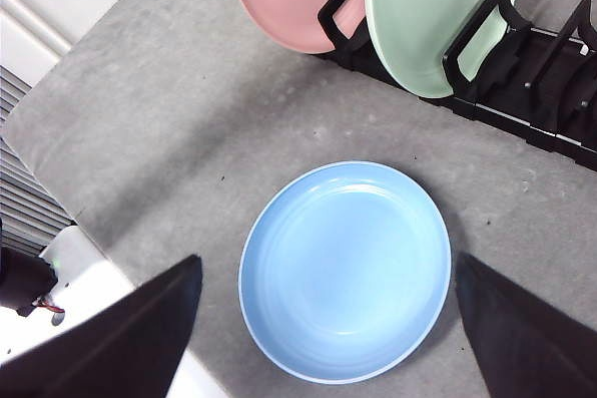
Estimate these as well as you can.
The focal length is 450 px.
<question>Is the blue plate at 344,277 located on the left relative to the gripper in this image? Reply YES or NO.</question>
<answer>NO</answer>
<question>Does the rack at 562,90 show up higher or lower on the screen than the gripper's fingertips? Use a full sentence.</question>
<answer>In the picture, the rack at 562,90 appears higher than the gripper's fingertips.</answer>
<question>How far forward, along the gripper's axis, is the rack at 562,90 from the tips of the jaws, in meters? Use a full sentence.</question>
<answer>The fingertips would draw even with the rack at 562,90 after a forward move of 0.293m.</answer>
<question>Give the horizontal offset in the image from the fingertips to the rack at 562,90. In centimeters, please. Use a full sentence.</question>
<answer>In the left-right direction, the rack at 562,90 is displaced from the claw by 20.7cm right.</answer>
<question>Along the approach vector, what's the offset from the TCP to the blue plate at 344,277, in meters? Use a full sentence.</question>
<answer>Only counting the approach direction, the blue plate at 344,277 is forward of the fingertip plane by 0.239m.</answer>
